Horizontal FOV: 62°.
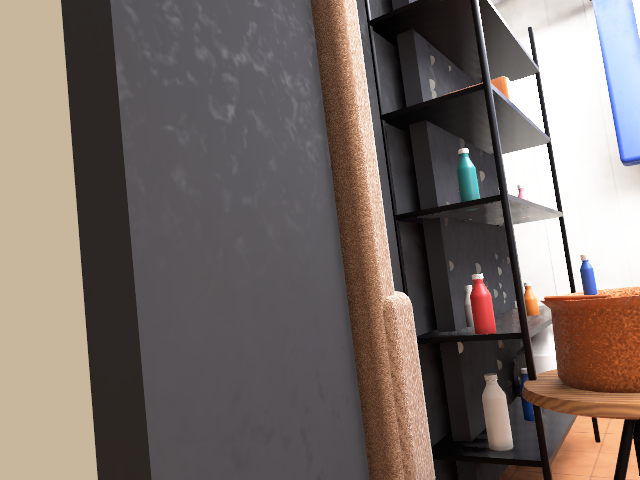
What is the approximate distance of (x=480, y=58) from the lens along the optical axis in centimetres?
177.2

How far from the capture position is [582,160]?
314.7 centimetres

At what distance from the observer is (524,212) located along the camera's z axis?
7.275ft

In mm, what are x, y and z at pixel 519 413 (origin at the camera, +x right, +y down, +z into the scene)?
(837, 728, 2227)

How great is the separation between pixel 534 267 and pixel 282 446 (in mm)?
2504

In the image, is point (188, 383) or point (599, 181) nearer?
point (188, 383)

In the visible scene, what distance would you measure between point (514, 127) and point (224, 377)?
1766 millimetres

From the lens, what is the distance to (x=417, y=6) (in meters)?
1.915

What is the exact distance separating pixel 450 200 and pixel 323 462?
118.6 cm

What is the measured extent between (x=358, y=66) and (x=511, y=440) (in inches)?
52.79

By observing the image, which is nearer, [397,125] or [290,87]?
[290,87]

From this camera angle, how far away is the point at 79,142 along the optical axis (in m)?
1.072

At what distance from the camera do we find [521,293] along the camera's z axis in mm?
1693

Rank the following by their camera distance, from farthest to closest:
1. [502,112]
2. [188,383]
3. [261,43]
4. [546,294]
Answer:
1. [546,294]
2. [502,112]
3. [261,43]
4. [188,383]

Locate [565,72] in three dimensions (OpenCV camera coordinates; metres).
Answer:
(1.482, -1.011, 3.204)

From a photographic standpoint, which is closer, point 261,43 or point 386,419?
point 261,43

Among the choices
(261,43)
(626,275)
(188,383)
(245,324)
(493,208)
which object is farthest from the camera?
(626,275)

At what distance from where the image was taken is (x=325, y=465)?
1.372 m

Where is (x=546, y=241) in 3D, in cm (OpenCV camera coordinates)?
(138.6, 0.9, 325.0)

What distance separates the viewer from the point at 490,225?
2582 millimetres

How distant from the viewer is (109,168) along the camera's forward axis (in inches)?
40.05

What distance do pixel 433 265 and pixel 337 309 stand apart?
62.6 centimetres

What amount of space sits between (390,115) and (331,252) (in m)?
0.682
